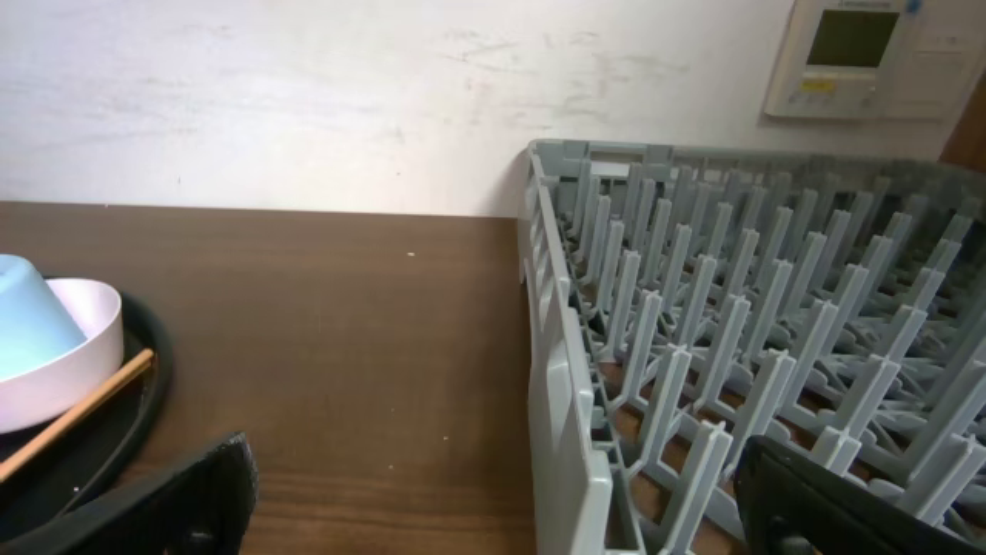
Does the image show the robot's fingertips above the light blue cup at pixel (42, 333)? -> No.
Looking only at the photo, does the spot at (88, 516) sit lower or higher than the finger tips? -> In the photo, the spot at (88, 516) appears lower than the finger tips.
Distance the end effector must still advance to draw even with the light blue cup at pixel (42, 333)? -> 0.189m from the fingertips.
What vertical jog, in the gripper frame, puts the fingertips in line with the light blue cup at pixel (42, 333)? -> Go 0.088m down.
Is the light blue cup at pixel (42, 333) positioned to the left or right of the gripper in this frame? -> Left.
